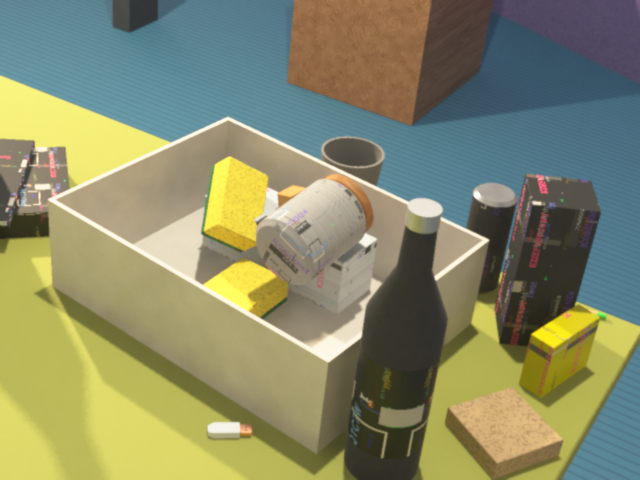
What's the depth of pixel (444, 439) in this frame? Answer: about 4 ft
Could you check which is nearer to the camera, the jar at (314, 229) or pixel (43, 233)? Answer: the jar at (314, 229)
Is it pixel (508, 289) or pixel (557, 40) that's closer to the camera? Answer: pixel (508, 289)
